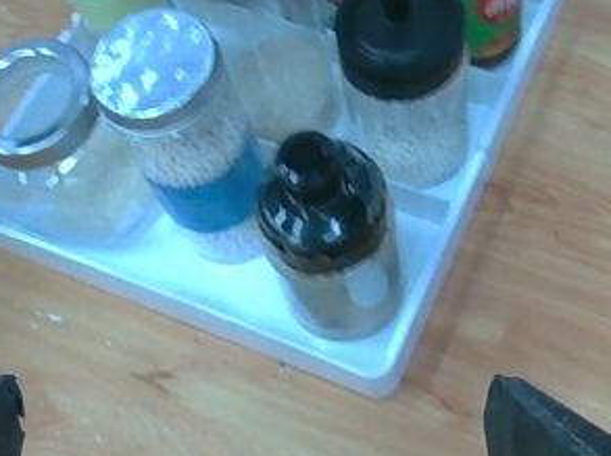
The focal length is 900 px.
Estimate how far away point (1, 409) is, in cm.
13.9
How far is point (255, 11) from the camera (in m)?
0.408
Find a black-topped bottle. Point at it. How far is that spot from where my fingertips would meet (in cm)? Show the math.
Where the fingertips would meet: at (250, 394), depth: about 14.9 cm
Black-topped bottle: at (322, 196), depth: about 37.0 cm
Ahead = object depth - fingertip depth = 37.0 - 14.9 = 22.1 cm
Right of the fingertips: about 2.1 cm
Down from the fingertips: about -5.2 cm
Straight-line distance = sqrt(ahead^2 + right^2 + down^2) = sqrt(22.1^2 + 2.1^2 + (-5.2)^2) = 22.8 cm
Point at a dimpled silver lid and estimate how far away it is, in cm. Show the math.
Pixel: (155, 57)
Edge pixels: (103, 107), (208, 32)
Apparent span = sqrt((208 - 103)^2 + (107 - 32)^2) = 129 px
Physical span: about 5.5 cm
Distance = focal length * physical span / apparent span = 900 * 5.5 / 129 = 38.4 cm
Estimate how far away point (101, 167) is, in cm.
46.3
